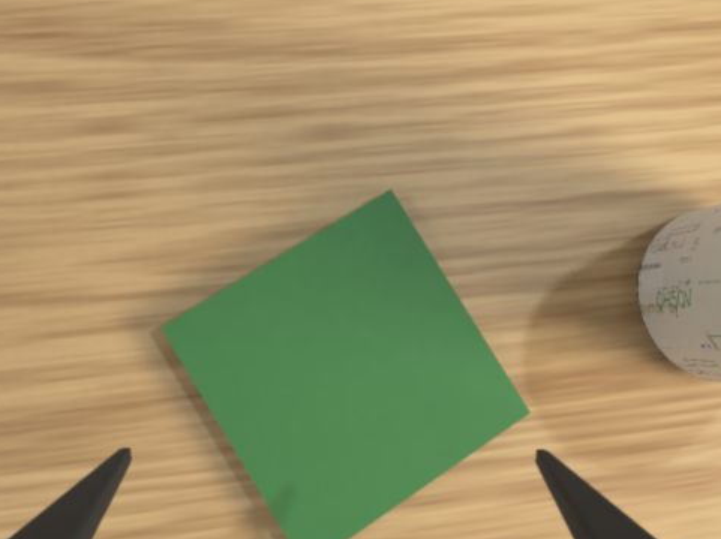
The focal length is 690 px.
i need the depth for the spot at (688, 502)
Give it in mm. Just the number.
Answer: 267
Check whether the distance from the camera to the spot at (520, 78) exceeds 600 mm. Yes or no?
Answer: no
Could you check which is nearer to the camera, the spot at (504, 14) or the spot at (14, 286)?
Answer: spot at (14, 286)
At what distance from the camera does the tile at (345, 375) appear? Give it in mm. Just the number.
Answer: 240
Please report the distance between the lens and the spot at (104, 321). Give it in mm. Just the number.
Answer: 237
